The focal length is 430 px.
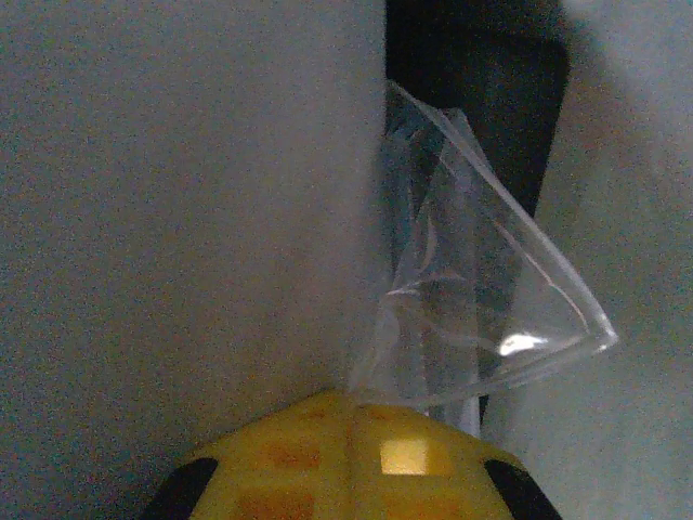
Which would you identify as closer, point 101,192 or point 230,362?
point 101,192

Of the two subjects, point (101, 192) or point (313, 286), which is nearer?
point (101, 192)

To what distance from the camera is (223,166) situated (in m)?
0.068

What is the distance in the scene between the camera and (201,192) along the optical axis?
6.5 centimetres

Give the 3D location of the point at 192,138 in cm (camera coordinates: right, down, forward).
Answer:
(-2.2, -1.8, 6.2)

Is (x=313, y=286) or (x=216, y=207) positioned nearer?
(x=216, y=207)

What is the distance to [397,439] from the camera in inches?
2.79

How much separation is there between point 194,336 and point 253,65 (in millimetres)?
46

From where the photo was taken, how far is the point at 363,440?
0.226 ft

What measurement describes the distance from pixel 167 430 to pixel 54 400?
0.018 meters

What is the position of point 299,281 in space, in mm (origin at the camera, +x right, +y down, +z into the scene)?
(-9, 4, 87)

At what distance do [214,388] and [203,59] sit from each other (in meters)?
0.051

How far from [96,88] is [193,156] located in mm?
15

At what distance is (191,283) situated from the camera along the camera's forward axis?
64 mm

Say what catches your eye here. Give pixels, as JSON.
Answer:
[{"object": "clear plastic bag", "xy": [476, 293]}]

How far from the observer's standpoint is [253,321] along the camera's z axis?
7.6 centimetres

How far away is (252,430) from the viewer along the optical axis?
7.2cm

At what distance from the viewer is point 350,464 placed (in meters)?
0.062
